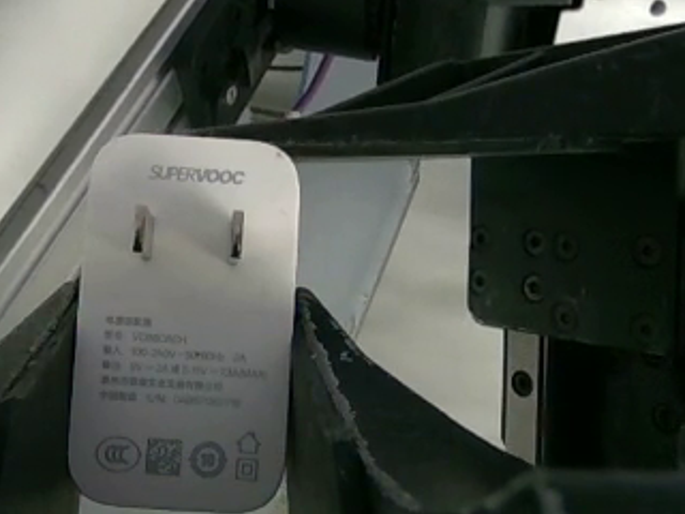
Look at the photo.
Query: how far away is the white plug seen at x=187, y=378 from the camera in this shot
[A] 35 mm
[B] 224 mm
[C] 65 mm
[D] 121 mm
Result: [D] 121 mm
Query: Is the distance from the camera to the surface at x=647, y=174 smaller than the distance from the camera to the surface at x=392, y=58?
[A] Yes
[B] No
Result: [A] Yes
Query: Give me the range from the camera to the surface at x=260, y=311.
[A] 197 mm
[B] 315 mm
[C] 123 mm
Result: [C] 123 mm
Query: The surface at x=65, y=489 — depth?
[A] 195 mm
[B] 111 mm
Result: [B] 111 mm
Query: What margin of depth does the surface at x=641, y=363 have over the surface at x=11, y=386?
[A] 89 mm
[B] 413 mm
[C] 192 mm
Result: [A] 89 mm
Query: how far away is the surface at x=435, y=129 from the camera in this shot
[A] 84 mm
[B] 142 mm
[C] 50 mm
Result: [B] 142 mm
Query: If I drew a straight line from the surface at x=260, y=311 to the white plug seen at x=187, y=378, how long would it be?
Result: 14 mm
